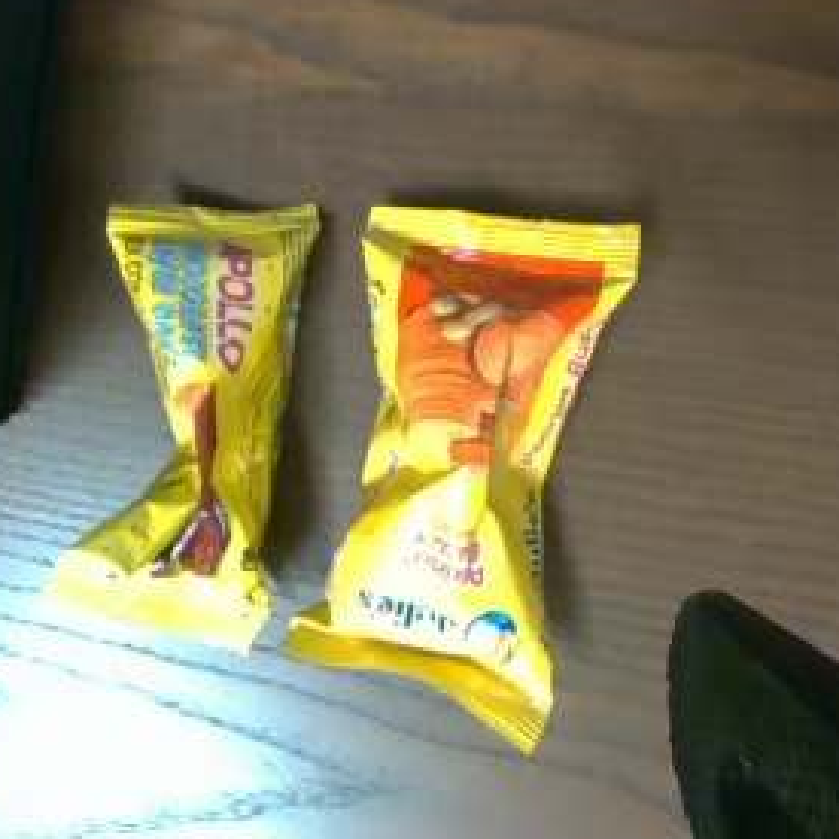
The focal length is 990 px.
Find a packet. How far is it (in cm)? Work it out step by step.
Location: (493, 287)
Endpoints: (417, 677), (507, 221)
Span in the image = sqrt((507 - 417)**2 + (677 - 221)**2) = 465 px
True span ~ 11.0 cm
Distance from the camera = focal length * true span / span in the image = 990 * 11.0 / 465 = 23.4 cm
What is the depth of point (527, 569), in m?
0.233
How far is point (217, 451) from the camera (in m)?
0.231
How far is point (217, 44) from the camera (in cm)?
27.0
